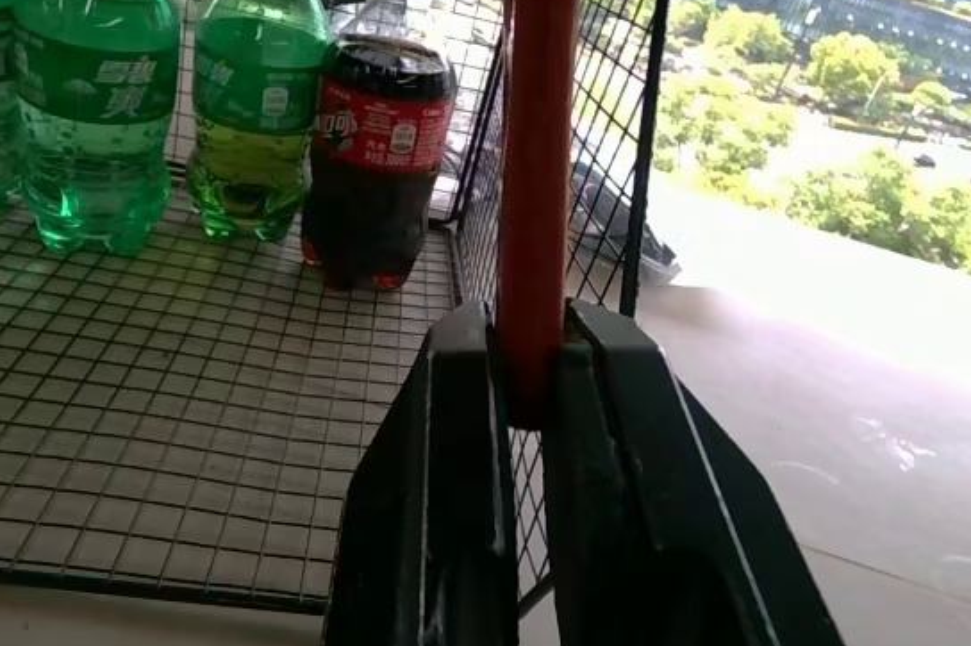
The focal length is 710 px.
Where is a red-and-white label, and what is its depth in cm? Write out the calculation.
Location: (372, 132)
Edge pixels: (318, 119), (443, 140)
Size in pixels = √((443 − 318)² + (140 − 119)²) = 127 px
Real size ≈ 5.7 cm
Depth = focal length × real size ÷ size in pixels = 710 × 5.7 ÷ 127 = 31.9 cm
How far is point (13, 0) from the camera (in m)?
0.291
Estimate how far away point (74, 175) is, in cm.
30.5
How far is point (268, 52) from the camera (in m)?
0.311
